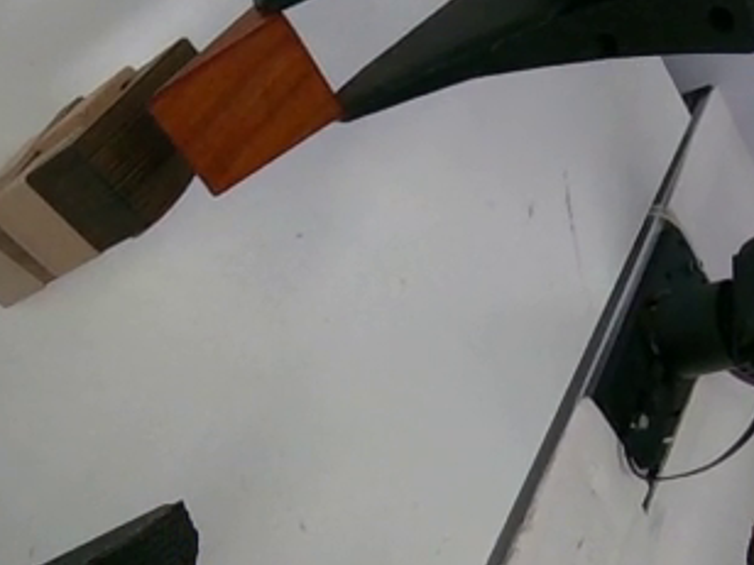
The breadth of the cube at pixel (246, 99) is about 1.6 in.
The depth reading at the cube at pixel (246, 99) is 9.5 in.
